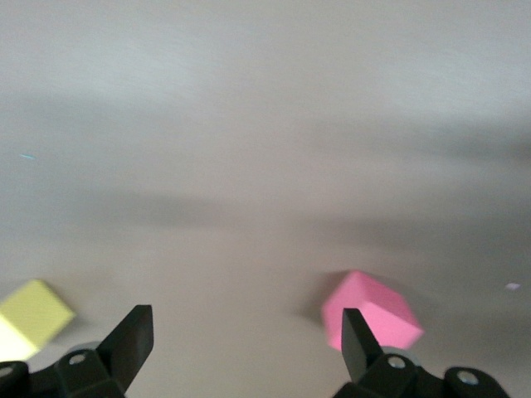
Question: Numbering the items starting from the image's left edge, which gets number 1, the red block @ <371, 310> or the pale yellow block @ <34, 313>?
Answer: the pale yellow block

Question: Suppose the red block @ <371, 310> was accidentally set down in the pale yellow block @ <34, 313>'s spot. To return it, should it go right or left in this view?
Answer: right

